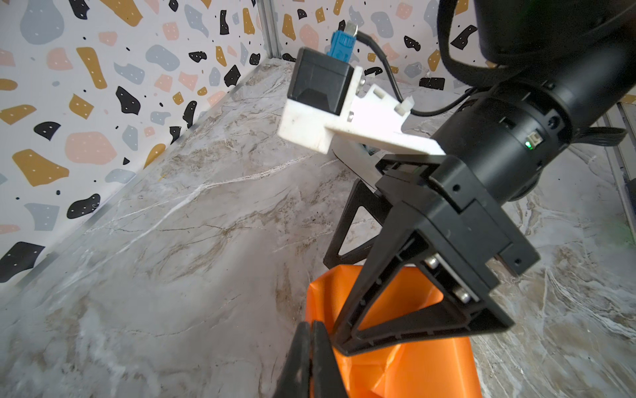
In this image, the depth of pixel column 233, row 200 is roughly 35.3 centimeters.
From the lens, pixel column 397, row 26 is about 49.6 centimeters away.
The distance from the camera to pixel column 71, row 226 is 35.4 centimeters.
The depth at pixel column 239, row 67 is 56.9 centimeters.
The range from the camera to pixel column 144, row 296 is 27.8 centimeters.
The image puts pixel column 94, row 31 at a depth of 31.7 centimeters.
Looking through the camera, pixel column 325, row 91 is about 11.9 centimeters away.
As the crow flies, pixel column 239, row 67 to pixel column 94, row 31 is 29.6 centimeters.
